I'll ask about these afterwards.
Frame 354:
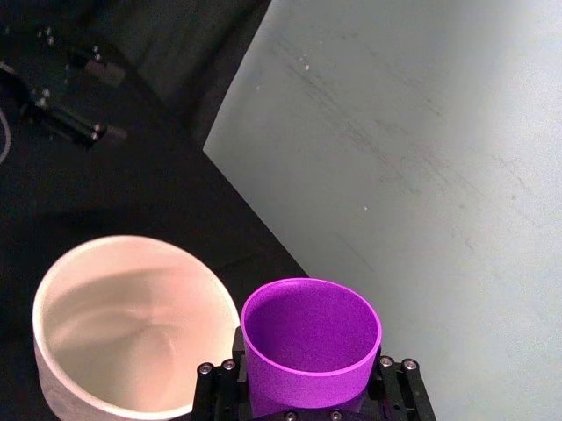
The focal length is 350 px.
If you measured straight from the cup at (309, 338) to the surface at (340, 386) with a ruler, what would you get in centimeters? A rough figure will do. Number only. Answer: 5
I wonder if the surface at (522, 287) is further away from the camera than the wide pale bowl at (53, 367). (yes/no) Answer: Yes.
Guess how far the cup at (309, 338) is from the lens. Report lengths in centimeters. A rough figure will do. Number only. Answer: 16
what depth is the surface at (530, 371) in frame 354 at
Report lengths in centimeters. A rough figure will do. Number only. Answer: 62
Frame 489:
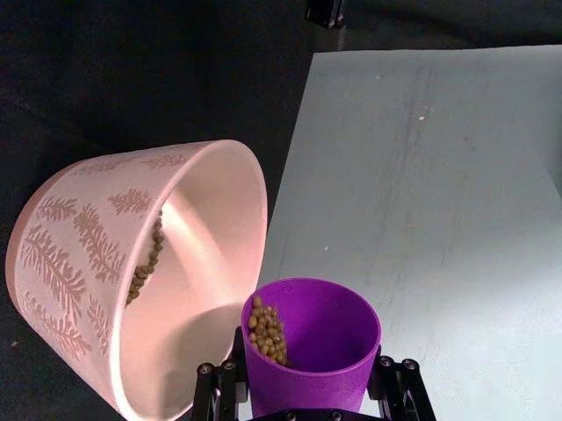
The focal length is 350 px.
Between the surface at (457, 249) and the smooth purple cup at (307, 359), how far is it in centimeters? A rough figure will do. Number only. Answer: 62
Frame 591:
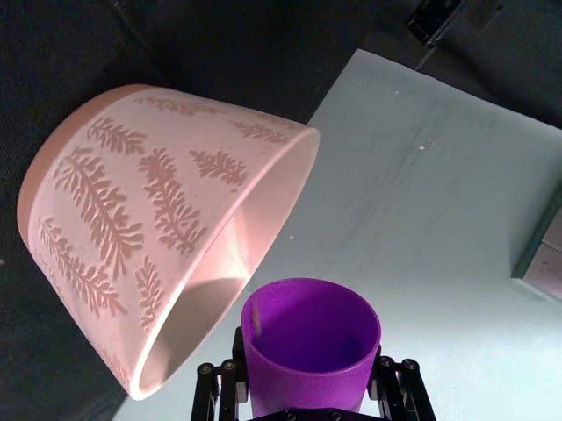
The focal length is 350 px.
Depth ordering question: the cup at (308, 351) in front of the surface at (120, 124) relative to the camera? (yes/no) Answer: No.
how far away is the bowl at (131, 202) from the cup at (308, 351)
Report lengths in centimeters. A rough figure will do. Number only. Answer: 11
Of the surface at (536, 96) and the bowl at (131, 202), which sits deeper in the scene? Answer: surface at (536, 96)
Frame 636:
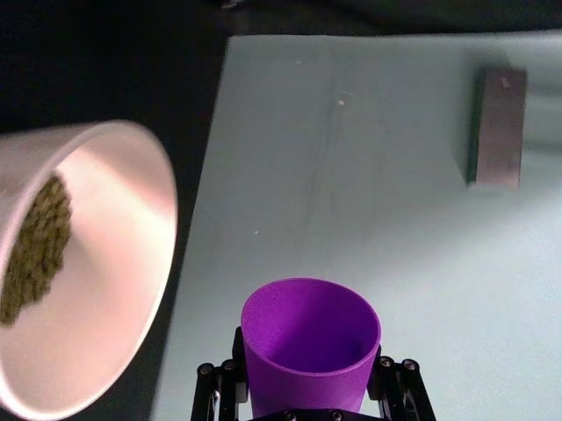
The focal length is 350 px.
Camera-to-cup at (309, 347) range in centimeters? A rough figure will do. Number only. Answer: 16
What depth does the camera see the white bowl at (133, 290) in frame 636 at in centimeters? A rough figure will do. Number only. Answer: 22
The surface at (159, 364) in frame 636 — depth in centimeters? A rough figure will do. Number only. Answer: 42
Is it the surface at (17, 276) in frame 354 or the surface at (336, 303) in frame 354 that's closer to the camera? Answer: surface at (336, 303) in frame 354
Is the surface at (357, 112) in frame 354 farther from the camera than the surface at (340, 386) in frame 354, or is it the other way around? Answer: surface at (357, 112) in frame 354
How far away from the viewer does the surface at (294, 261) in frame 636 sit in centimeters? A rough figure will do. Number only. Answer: 74
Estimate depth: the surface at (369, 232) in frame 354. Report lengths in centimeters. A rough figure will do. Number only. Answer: 75
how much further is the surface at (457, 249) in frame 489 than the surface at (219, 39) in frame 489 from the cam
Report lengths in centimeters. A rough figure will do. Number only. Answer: 41
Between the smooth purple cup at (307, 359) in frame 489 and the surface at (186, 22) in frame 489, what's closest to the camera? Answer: smooth purple cup at (307, 359) in frame 489
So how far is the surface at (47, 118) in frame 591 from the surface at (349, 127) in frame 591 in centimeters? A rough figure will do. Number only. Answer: 71
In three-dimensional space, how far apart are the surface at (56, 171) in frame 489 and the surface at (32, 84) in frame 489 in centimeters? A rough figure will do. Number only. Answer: 4
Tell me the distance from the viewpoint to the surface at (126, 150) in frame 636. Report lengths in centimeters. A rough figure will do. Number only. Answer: 18
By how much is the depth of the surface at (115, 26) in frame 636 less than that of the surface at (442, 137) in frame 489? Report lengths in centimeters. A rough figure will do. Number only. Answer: 47
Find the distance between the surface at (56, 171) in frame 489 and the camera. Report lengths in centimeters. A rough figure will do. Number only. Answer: 17
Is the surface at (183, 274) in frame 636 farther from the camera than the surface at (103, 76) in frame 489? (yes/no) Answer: Yes.
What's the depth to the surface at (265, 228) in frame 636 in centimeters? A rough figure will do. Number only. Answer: 76
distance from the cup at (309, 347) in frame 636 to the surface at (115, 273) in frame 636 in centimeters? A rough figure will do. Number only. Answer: 14
